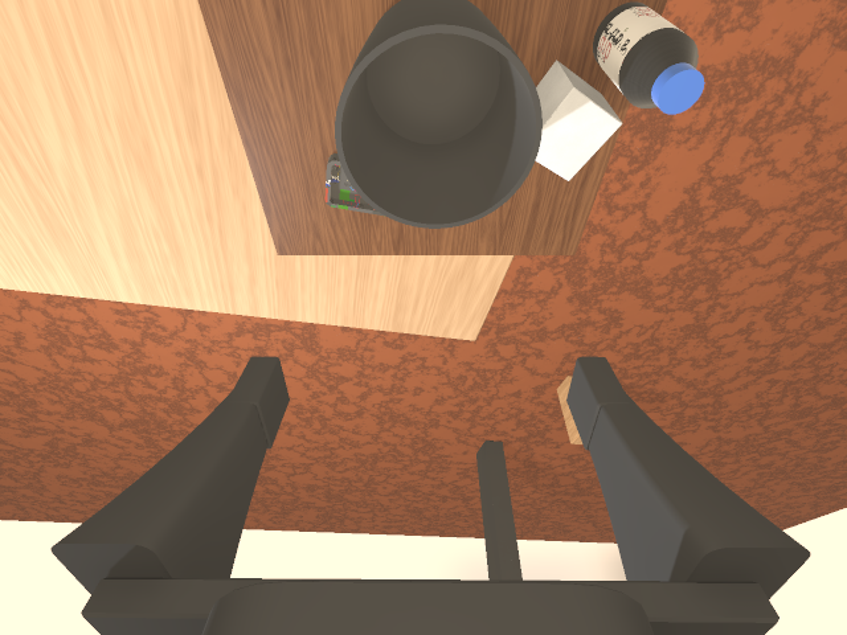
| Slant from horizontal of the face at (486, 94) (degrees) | 1 |
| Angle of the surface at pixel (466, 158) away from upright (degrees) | 5 |
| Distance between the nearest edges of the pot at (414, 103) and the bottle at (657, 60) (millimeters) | 74 |
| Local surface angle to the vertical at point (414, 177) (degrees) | 4 |
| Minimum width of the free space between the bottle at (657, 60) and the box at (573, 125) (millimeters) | 17 |
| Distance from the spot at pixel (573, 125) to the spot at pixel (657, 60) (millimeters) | 79 |
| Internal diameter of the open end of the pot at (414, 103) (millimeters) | 142 |
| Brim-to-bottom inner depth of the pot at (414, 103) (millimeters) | 126 |
